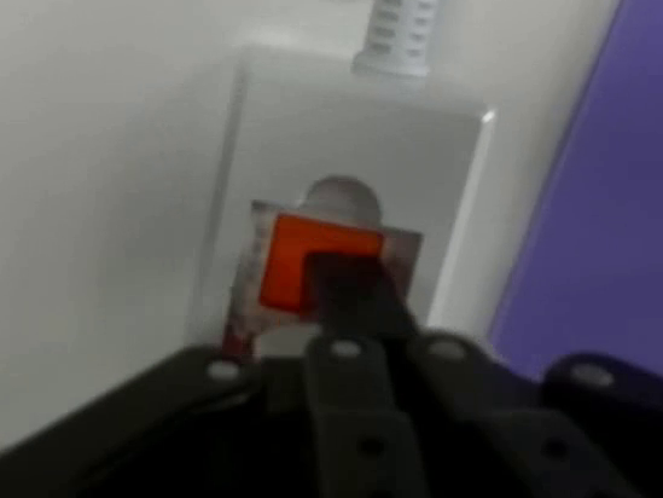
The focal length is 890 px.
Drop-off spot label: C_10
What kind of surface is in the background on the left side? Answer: It is a plain, pale whitish surface.
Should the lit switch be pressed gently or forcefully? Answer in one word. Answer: Gently
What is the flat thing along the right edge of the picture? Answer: A purple panel or surface
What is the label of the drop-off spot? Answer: C_10
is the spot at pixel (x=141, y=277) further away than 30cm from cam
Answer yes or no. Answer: No
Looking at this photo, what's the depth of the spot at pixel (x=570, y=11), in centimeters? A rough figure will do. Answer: 20cm
